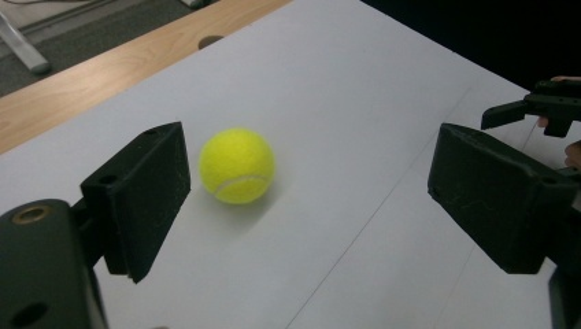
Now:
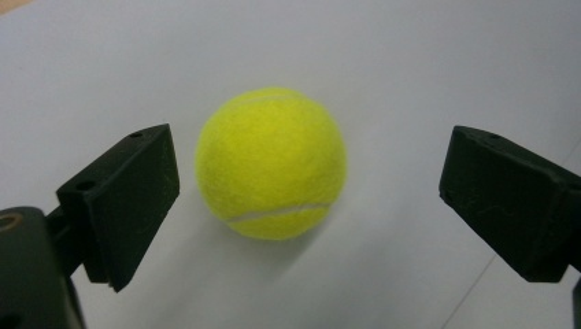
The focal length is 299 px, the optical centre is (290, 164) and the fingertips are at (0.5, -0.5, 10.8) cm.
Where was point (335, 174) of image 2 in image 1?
[265, 162]
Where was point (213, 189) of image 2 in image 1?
[208, 173]
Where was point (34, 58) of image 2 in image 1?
[105, 129]
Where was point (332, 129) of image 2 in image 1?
[262, 143]
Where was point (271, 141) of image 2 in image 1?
[233, 147]
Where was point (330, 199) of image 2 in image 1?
[265, 175]
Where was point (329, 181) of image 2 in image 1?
[262, 165]
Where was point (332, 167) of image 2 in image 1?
[263, 159]
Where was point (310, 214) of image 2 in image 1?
[255, 182]
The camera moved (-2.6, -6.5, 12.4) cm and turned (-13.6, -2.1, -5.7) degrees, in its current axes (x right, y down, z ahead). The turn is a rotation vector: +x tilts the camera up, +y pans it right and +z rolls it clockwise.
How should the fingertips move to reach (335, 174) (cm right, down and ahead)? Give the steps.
Match in image 1: (265, 162)
Lens distortion: small
Without the rotation = (265, 162) rotated by (13.6, 2.1, 5.7) degrees = (279, 88)
Disparity in y = 88 − 174 = -86 px
Pixels from centre = 88 − 164 = -76 px
Depth = (focal length × move down − pixels from centre × move ahead) / disparity = (299 × (-6.5) − (-76) × 12.4) / (-86) = (-1943.5 − (-942.4)) / (-86) = -1001.1 / (-86) = 11.6 cm
Right of the camera = (x − centre x) × depth / focal length = (335 − 290) × 11.6 / 299 = 1.7 cm
Down from the camera = (y − centre y) × depth / focal length = (174 − 164) × 11.6 / 299 = 0.4 cm
From the fingertips = (right, down, depth) − fingertips = (1.7, 0.4, 11.6) − (0.5, -0.5, 10.8) = (1.2, 0.9, 0.8) cm
Would closing now pinch that exact spot? maybe
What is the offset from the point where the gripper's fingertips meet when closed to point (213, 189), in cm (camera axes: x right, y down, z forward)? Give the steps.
Match in image 1: (208, 173)
Lens distortion: small
Without the rotation = (208, 173) rotated by (13.6, 2.1, 5.7) degrees = (221, 94)
Disparity in y = 94 − 189 = -95 px
Pixels from centre = 94 − 164 = -70 px
Depth = (focal length × move down − pixels from centre × move ahead) / disparity = (299 × (-6.5) − (-70) × 12.4) / (-95) = (-1943.5 − (-868)) / (-95) = -1075.5 / (-95) = 11.3 cm
Right of the camera = (x − centre x) × depth / focal length = (213 − 290) × 11.3 / 299 = -2.9 cm
Down from the camera = (y − centre y) × depth / focal length = (189 − 164) × 11.3 / 299 = 0.9 cm
From the fingertips = (right, down, depth) − fingertips = (-2.9, 0.9, 11.3) − (0.5, -0.5, 10.8) = (-3.4, 1.4, 0.5) cm
Would closing now pinch that exact spot? maybe
